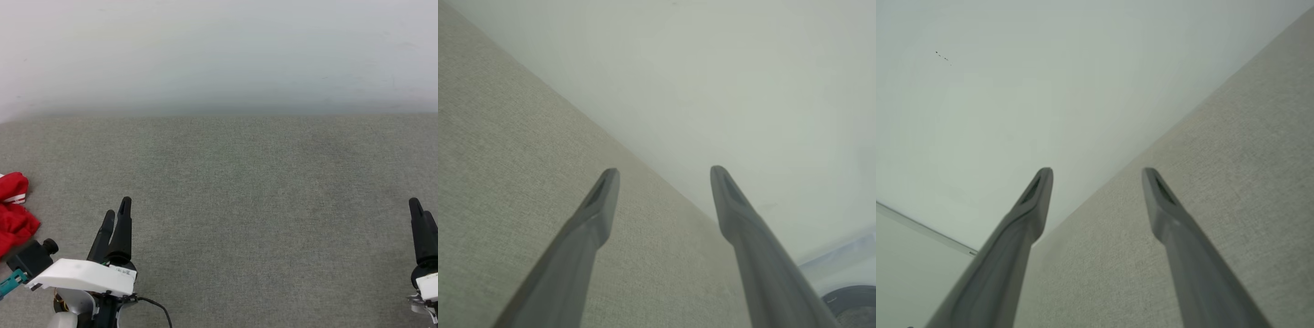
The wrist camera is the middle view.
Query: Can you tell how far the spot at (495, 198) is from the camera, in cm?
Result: 20.9 cm
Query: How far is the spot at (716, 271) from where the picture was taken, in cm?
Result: 43.3 cm
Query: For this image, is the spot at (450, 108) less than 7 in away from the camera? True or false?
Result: false
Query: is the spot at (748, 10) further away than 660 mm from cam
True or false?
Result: false
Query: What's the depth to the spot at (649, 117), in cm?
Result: 61.9 cm
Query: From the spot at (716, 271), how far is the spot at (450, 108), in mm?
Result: 452 mm
